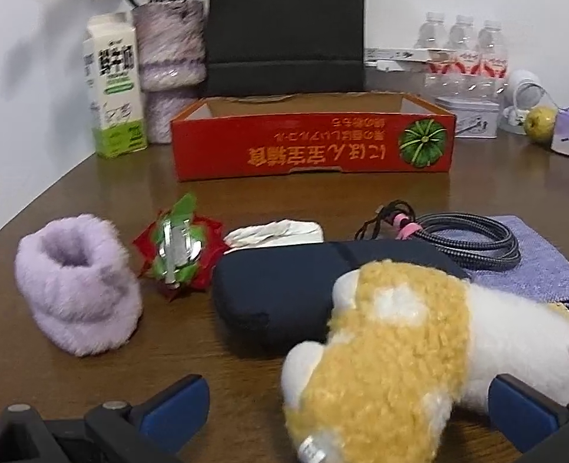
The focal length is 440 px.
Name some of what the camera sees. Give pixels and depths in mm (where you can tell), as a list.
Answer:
- coiled cable (469,240)
- dark blue case (281,283): 216 mm
- lilac pouch (546,260): 279 mm
- brown table (557,189): 455 mm
- open red cardboard box (313,148): 493 mm
- purple fluffy slipper (75,283): 207 mm

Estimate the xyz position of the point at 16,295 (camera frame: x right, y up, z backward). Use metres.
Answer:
(-0.208, -0.043, -0.291)

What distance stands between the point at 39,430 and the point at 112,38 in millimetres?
674

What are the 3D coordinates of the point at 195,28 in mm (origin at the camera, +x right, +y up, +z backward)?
(-155, 332, -662)

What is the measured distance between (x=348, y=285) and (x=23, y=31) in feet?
2.978

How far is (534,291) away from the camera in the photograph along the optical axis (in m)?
0.244

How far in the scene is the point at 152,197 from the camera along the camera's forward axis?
0.468 metres

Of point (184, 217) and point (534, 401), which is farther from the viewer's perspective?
point (184, 217)

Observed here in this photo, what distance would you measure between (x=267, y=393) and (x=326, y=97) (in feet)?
1.890

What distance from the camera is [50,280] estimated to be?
0.683 feet

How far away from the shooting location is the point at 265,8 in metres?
0.651

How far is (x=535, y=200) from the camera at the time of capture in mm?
420

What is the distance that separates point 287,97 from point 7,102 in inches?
24.09

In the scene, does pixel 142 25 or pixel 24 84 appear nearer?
pixel 142 25

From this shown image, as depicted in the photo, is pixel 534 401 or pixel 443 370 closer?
pixel 534 401

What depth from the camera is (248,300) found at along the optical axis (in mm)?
205

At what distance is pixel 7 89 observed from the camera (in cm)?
76.7

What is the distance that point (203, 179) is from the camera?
1.665 feet
